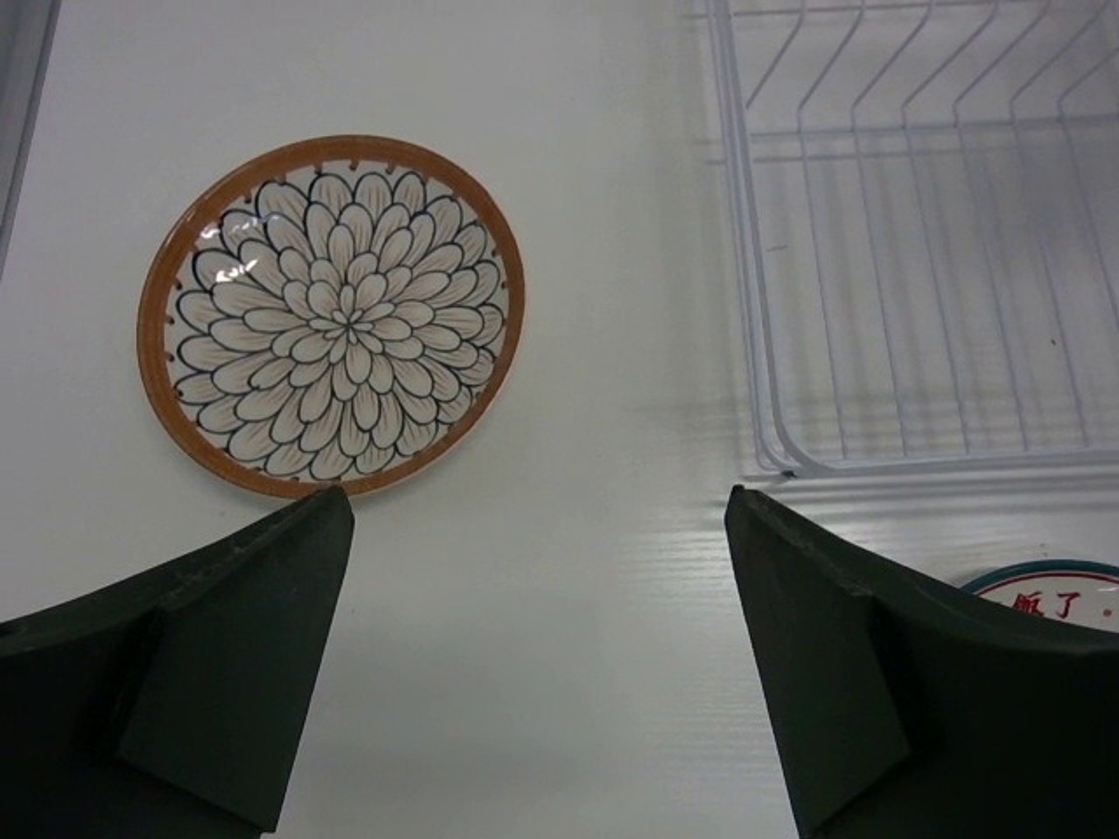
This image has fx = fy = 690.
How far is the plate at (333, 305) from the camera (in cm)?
35.8
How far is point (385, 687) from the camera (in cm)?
33.4
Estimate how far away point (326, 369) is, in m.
0.37
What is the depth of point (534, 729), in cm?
32.7
